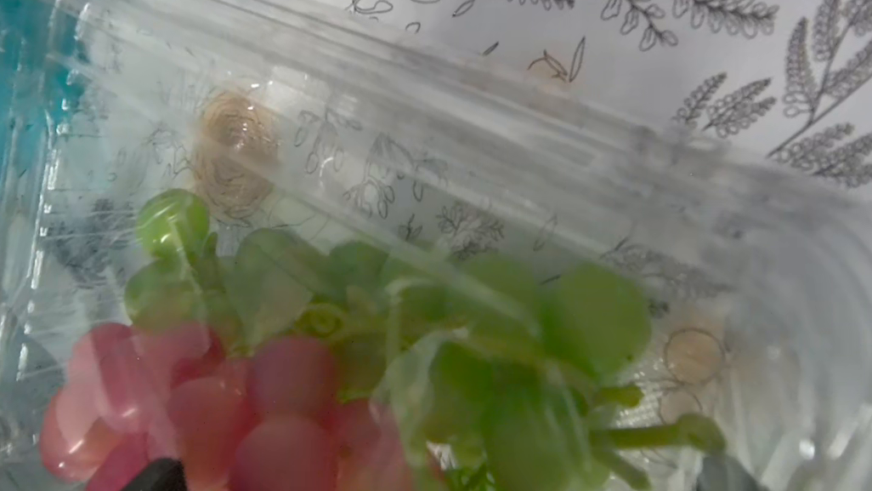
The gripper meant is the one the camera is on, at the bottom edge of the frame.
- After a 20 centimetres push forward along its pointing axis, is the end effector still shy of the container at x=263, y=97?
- Nope.
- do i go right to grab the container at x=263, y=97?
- Nope.
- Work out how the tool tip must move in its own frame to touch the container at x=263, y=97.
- 5.3 centimetres left, 2.6 centimetres up, 10.2 centimetres forward.
